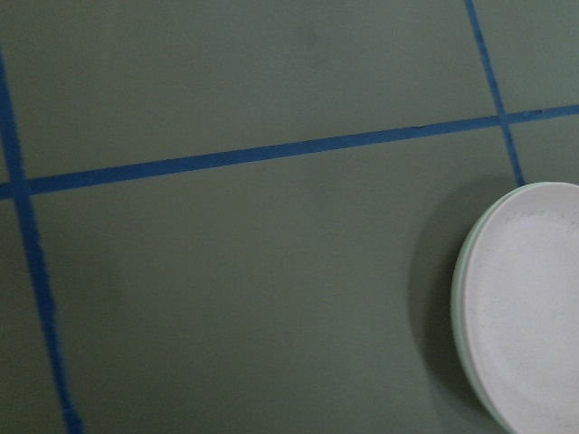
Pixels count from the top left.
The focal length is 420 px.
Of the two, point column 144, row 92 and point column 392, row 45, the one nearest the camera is point column 144, row 92.
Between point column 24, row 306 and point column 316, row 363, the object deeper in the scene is point column 316, row 363.
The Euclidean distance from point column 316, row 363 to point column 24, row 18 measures 31 cm.
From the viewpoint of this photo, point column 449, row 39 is 39 cm away.
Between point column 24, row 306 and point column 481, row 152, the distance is 38 cm.
